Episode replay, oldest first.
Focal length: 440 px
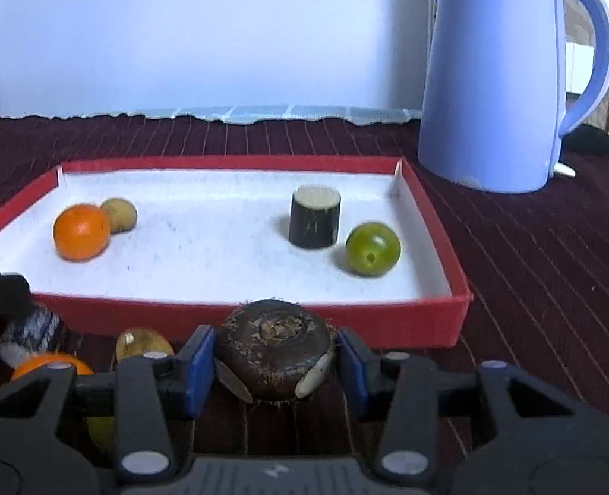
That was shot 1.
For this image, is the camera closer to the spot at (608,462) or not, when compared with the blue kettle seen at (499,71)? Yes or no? yes
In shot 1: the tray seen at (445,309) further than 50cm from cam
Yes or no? no
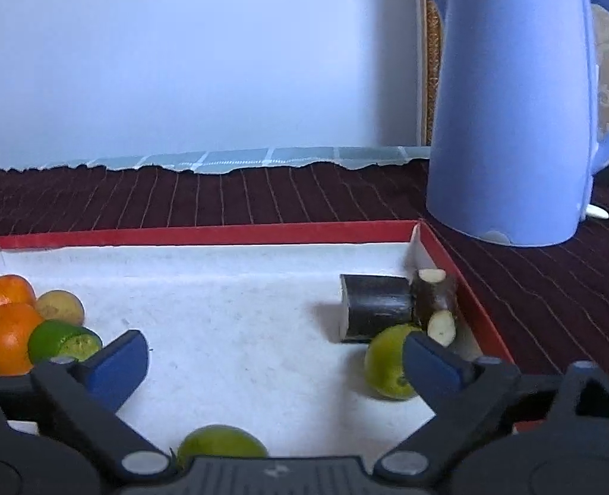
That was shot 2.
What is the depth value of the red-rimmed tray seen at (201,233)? 28cm
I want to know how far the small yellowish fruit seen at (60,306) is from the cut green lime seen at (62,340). 4cm
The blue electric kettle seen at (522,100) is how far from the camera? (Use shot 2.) 29cm
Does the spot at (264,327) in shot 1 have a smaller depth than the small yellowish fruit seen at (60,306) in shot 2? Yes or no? yes
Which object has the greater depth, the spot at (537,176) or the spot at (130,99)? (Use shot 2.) the spot at (130,99)
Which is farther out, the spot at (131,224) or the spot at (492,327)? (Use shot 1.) the spot at (131,224)
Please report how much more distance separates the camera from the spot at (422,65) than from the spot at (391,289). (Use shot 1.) 53cm
